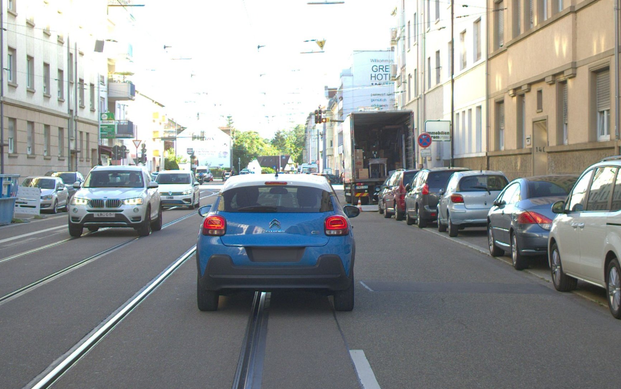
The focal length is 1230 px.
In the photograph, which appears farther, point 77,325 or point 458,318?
point 458,318

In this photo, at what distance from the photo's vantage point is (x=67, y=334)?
11595mm

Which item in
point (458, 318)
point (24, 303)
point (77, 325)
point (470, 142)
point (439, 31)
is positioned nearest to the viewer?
point (77, 325)

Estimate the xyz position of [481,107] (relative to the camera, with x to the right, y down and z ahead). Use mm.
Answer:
(6839, -3449, 49326)

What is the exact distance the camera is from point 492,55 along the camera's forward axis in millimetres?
46287

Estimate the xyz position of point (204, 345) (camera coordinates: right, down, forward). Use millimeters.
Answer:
(-946, 1331, 10953)

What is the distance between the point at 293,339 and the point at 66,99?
5803 cm

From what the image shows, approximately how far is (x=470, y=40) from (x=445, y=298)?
1502 inches

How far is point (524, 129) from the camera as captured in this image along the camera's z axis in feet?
131

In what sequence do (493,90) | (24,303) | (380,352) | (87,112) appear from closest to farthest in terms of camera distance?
(380,352)
(24,303)
(493,90)
(87,112)

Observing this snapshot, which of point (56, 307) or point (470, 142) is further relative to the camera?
point (470, 142)

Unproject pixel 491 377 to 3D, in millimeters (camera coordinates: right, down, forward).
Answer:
(1400, 1400, 9529)

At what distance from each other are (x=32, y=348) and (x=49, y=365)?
88 cm

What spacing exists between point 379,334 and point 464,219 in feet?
54.8

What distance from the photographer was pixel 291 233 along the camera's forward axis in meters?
12.5

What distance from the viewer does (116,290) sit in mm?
15741

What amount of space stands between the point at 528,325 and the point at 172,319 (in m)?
3.71

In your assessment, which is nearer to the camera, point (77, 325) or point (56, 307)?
point (77, 325)

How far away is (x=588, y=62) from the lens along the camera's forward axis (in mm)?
31287

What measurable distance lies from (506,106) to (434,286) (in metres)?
27.7

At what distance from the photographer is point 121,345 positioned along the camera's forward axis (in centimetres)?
1090

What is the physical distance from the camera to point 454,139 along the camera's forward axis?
54585 millimetres

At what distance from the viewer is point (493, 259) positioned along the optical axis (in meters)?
22.2
